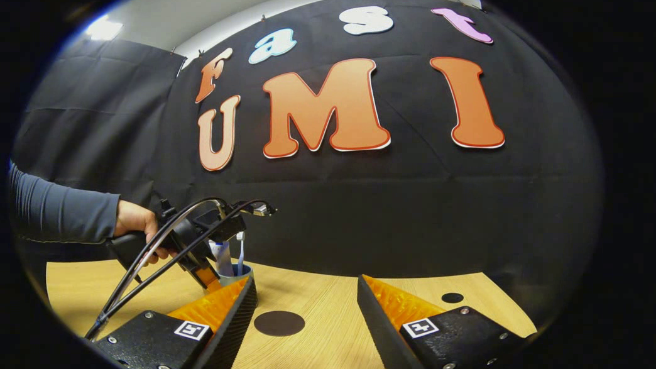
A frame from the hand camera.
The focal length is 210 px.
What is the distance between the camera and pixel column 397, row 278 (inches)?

17.7 in

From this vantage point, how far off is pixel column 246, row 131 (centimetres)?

59.7 cm

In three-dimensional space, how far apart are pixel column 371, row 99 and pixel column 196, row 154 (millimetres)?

738 mm

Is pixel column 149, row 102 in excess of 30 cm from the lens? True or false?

true

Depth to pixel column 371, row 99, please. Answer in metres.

0.439 m

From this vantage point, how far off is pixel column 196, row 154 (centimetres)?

72.7 cm

